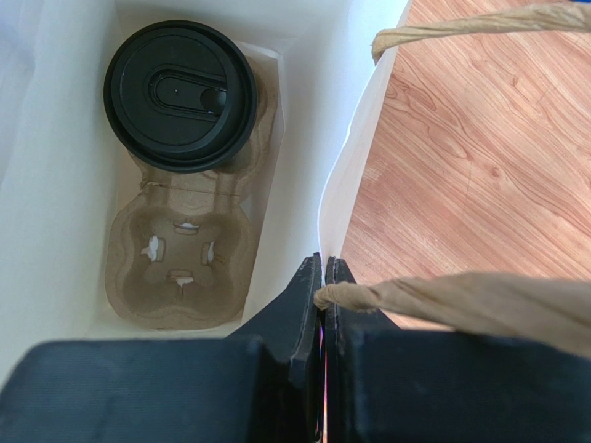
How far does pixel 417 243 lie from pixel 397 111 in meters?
0.121

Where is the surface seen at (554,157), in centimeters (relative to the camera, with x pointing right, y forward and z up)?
(24.1, 35.0, 5.9)

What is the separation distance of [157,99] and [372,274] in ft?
0.753

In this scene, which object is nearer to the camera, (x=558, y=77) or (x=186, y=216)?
(x=186, y=216)

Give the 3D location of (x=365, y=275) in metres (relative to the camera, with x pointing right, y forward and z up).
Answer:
(0.065, 0.365, -0.050)

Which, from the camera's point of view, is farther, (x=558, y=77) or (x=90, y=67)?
(x=558, y=77)

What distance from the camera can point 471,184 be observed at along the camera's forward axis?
0.354 m

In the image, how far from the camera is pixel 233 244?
32.6 cm

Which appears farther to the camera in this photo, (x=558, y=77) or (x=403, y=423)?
(x=558, y=77)

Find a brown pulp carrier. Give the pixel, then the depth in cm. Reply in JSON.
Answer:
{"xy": [178, 277], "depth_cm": 32.2}

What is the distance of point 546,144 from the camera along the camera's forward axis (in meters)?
0.349

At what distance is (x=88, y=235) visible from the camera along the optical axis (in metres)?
0.278

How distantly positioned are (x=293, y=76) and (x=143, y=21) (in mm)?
108

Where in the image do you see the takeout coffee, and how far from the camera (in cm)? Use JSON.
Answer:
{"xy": [180, 95], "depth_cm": 25.5}

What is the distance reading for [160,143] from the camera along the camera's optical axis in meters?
0.254

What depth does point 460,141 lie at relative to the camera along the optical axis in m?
0.351

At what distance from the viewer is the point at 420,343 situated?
0.108 ft

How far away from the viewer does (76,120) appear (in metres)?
0.245

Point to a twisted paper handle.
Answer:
(526, 309)

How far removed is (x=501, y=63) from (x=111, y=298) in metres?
0.384
